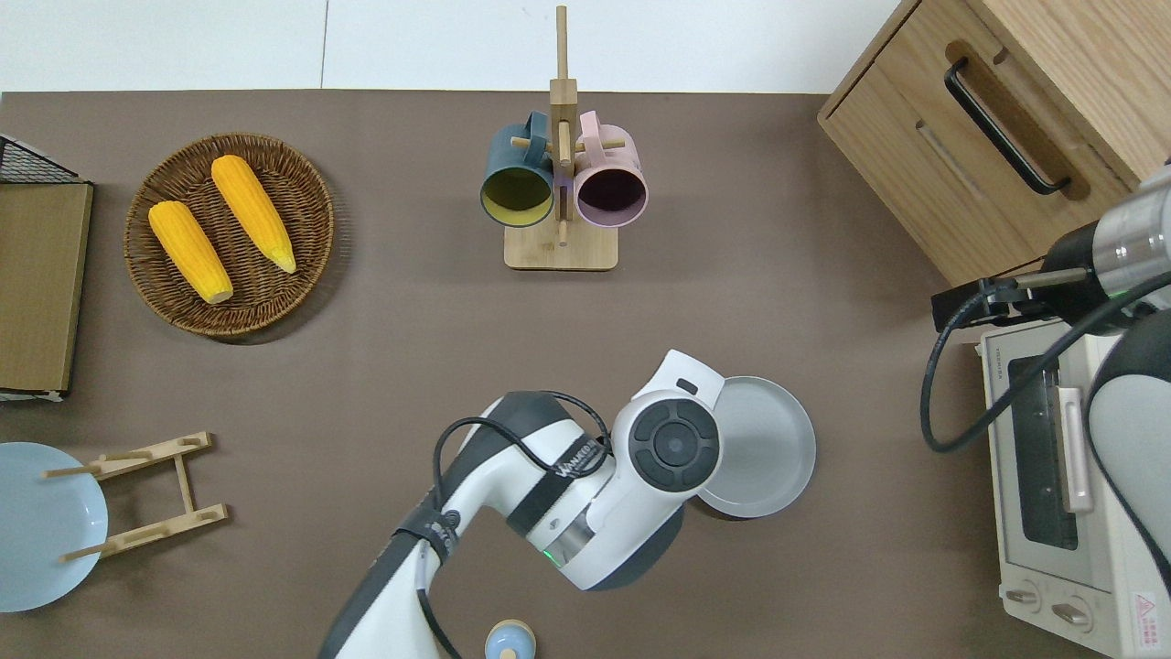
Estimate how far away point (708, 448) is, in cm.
46.1
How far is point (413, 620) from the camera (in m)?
0.40
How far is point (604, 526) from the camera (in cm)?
47.4
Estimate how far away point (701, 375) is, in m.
0.61
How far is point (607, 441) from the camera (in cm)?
75.6
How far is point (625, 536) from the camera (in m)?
0.47
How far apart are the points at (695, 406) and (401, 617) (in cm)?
24.5
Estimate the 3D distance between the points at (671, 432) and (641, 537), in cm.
8.8
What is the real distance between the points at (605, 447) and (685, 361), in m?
0.15
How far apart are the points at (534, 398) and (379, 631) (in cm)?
19.9
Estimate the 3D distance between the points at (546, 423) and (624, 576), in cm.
13.0
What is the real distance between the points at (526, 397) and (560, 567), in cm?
13.6
